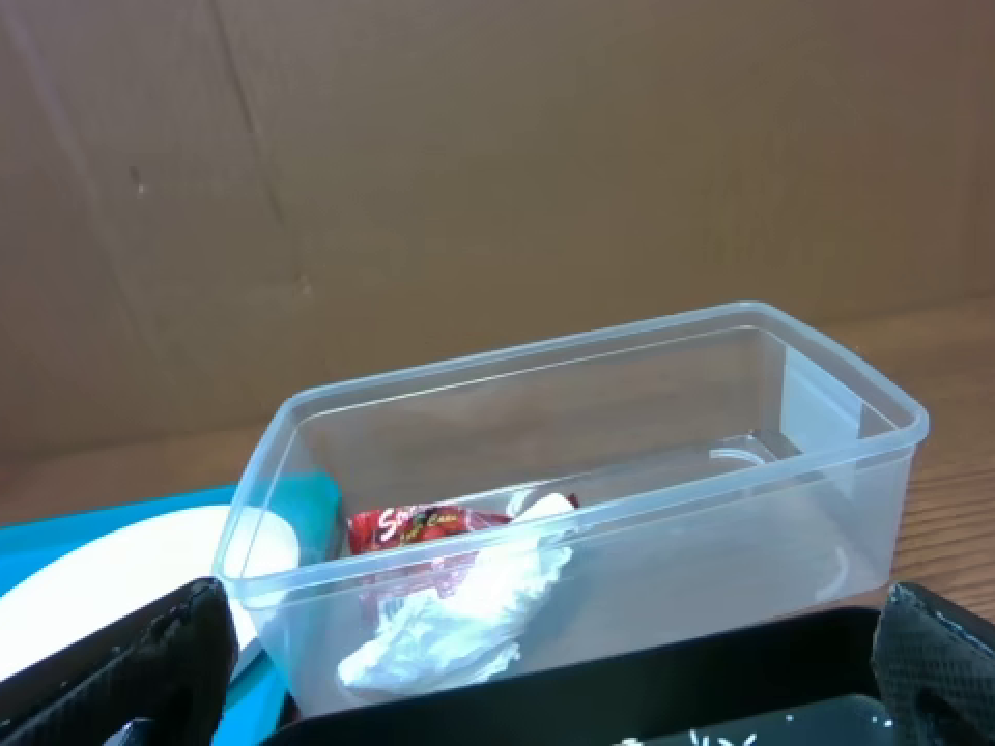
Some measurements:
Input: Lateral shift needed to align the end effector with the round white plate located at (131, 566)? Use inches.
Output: left by 10.5 inches
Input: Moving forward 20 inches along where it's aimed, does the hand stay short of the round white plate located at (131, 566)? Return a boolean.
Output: false
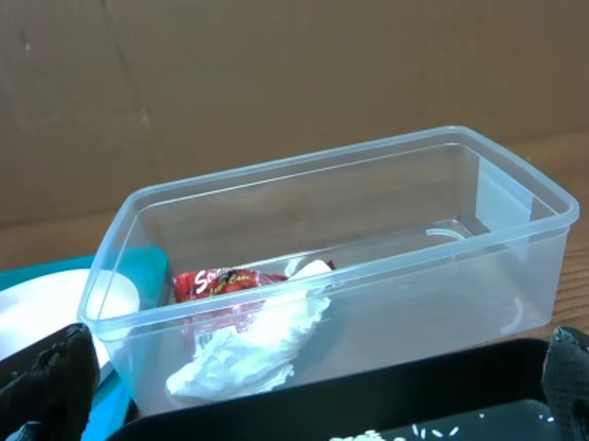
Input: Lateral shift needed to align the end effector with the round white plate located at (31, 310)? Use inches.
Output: left by 10.3 inches
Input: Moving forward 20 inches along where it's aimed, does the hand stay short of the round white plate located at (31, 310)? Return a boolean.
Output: false
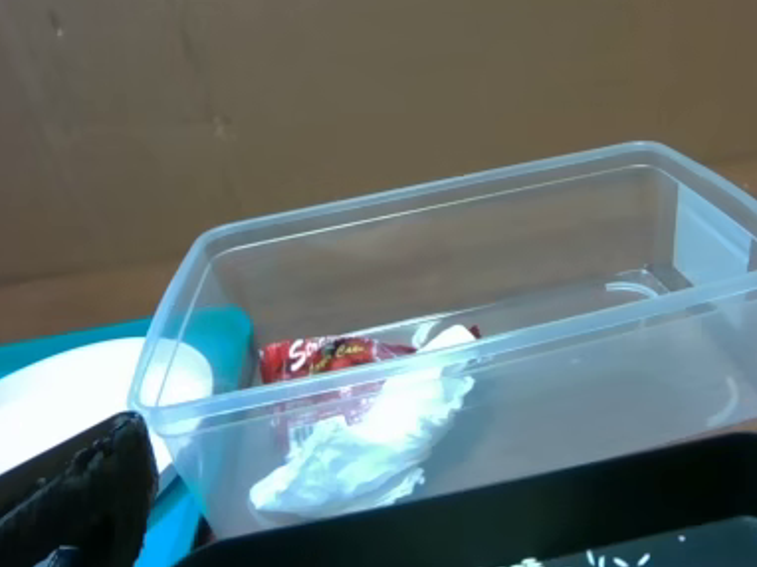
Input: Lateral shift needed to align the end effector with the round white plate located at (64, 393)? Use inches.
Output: left by 10.3 inches
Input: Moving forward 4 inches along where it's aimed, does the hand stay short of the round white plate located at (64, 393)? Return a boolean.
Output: true
